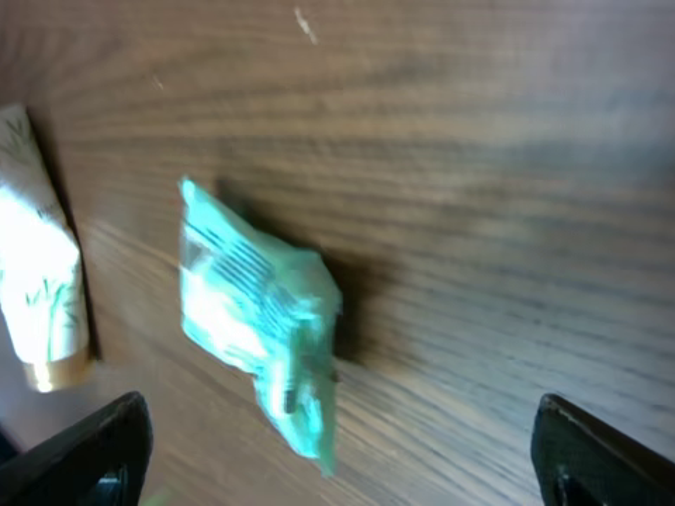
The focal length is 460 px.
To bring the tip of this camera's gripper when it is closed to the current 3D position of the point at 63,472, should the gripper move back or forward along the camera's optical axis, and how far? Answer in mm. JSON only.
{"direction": "back", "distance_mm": 29}

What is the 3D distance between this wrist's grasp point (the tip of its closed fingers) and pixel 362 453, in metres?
0.143

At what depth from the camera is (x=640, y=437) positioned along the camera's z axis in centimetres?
14.4

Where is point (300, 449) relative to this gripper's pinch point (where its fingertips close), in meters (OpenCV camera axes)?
(-0.014, 0.041, 0.080)

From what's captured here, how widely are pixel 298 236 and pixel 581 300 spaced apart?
11.6 cm

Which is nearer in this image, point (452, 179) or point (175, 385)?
point (452, 179)

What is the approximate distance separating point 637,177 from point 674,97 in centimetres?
2.2

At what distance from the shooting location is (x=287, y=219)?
0.208m

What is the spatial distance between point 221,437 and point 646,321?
0.842 ft

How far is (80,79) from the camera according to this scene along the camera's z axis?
27.8 cm

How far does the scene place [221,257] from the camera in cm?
18.9

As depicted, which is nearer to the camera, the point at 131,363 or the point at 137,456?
the point at 137,456

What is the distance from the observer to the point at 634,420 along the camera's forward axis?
0.144 m

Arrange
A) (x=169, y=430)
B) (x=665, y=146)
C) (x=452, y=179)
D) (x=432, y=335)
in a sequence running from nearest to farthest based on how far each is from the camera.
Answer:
1. (x=665, y=146)
2. (x=452, y=179)
3. (x=432, y=335)
4. (x=169, y=430)

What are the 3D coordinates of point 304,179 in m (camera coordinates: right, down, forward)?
(-0.014, -0.032, 0.196)

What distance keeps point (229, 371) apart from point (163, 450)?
0.142 meters

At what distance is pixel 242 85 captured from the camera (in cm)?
20.2

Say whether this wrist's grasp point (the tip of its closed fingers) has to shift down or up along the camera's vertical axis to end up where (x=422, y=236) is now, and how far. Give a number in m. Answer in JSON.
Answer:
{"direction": "up", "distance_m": 0.041}

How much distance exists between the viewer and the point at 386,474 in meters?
0.218

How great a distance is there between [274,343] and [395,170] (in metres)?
0.078

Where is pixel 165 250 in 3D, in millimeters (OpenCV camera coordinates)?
(-104, -1, 275)

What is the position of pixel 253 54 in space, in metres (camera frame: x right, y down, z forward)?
(-0.036, -0.085, 0.193)

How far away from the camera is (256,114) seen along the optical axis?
0.662ft

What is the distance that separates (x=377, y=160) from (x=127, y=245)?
203mm

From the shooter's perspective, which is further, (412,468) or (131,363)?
(131,363)

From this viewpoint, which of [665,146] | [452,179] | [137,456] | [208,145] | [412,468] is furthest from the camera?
[208,145]

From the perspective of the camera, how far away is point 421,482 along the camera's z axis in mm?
205
